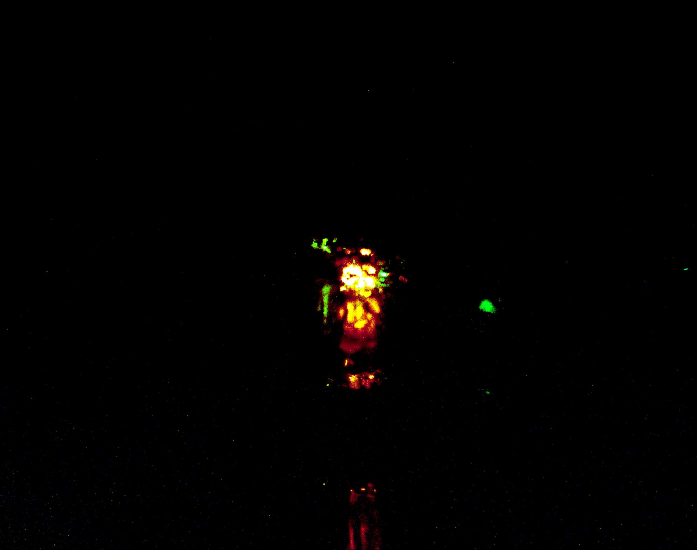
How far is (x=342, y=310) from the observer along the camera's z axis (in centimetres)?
1093

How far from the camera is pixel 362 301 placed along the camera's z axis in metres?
17.7

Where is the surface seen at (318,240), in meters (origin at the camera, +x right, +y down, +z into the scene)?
(-6.06, -5.61, 44.86)

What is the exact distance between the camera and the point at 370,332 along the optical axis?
272 inches

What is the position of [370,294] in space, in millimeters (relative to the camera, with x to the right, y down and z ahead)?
(1167, 1412, 17747)

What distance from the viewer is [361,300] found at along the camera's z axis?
1771 centimetres

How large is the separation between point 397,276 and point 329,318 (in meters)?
38.3

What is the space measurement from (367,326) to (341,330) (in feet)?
2.99

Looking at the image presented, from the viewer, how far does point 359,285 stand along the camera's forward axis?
57.9 feet

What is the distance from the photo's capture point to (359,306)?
17603 millimetres

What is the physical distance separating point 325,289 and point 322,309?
3872 cm

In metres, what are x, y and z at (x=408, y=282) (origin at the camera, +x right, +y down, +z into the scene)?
(5.97, 0.99, 28.40)

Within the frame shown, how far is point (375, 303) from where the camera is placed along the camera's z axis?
1354cm

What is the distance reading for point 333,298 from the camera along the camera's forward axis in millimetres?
16265

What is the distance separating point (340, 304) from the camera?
1298 cm

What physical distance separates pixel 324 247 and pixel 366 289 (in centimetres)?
3301
